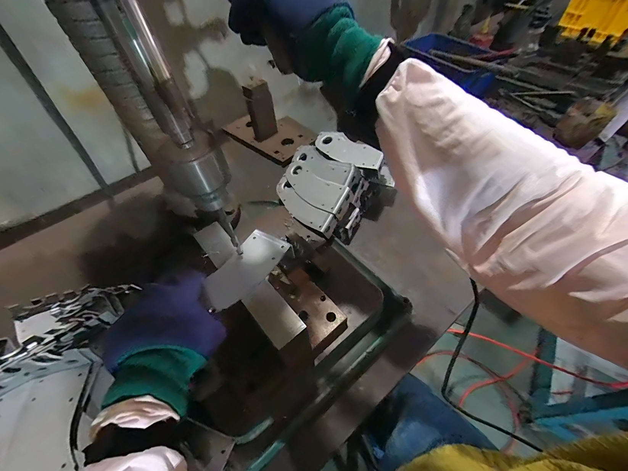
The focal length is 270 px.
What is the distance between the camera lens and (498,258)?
24.1 centimetres

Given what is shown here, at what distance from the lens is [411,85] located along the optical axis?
0.763 ft

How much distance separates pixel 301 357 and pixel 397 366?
0.511 feet

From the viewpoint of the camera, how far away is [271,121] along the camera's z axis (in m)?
0.812

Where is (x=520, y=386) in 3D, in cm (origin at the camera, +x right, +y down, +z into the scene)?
(78.0, 57.1, 102.7)

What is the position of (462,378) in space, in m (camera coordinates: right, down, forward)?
(0.600, 0.576, 1.099)

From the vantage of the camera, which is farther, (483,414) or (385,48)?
(483,414)

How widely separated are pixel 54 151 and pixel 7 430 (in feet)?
3.116

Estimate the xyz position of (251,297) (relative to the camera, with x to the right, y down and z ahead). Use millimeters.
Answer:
(-76, 76, 332)

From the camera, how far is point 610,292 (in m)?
0.179

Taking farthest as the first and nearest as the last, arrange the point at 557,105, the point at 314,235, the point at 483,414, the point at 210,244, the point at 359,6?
1. the point at 359,6
2. the point at 483,414
3. the point at 557,105
4. the point at 314,235
5. the point at 210,244

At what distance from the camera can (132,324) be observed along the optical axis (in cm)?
27.1

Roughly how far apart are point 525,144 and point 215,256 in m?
0.353

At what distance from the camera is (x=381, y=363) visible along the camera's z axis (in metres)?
0.446

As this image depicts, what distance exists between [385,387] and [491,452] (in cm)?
20.0

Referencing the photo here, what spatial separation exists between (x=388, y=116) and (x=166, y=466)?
1.084ft

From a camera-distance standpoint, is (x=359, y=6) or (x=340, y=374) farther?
(x=359, y=6)

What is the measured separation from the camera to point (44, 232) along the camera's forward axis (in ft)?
2.160

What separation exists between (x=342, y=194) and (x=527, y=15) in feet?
2.989

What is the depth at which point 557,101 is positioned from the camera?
2.671ft

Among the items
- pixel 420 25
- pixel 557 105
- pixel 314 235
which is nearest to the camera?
pixel 314 235

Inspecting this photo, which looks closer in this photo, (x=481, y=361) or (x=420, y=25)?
(x=481, y=361)

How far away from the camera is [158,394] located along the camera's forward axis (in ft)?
0.757
